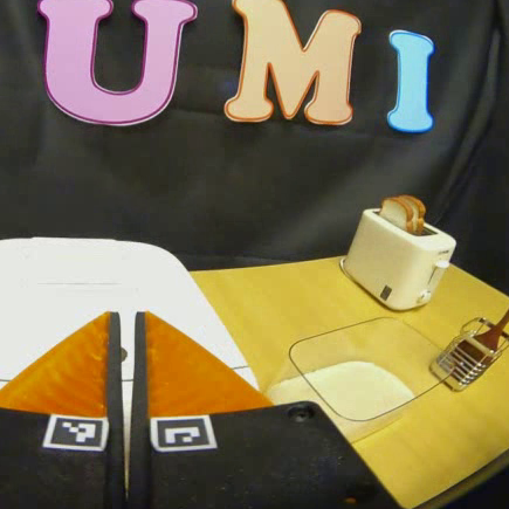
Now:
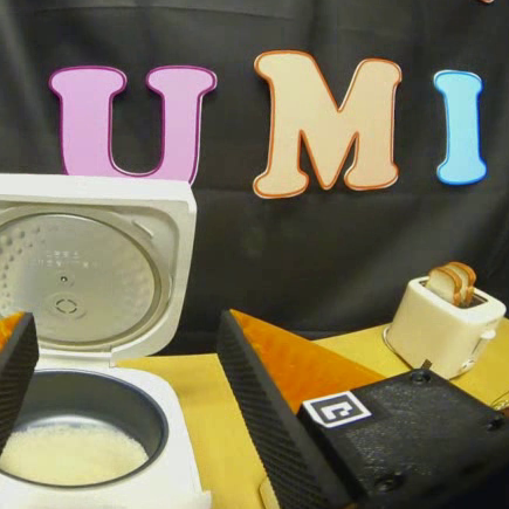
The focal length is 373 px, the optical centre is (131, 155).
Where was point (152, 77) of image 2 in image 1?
[138, 5]
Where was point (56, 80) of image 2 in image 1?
[45, 3]
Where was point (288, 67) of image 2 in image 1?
[261, 7]
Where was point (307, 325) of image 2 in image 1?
[267, 251]
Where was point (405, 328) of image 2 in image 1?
[362, 256]
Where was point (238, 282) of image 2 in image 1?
[207, 200]
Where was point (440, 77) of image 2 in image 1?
[395, 36]
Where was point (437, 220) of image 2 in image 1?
[389, 162]
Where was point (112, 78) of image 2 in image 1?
[100, 4]
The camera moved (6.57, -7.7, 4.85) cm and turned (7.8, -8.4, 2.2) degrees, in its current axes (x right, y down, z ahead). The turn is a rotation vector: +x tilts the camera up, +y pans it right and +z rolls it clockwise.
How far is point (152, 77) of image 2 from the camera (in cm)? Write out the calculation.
Same point in image 1: (138, 5)
Lens distortion: too large to triangulate
Depth: about 66.6 cm
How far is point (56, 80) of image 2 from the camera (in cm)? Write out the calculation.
Same point in image 1: (45, 3)
Lens distortion: too large to triangulate
Depth: about 69.2 cm
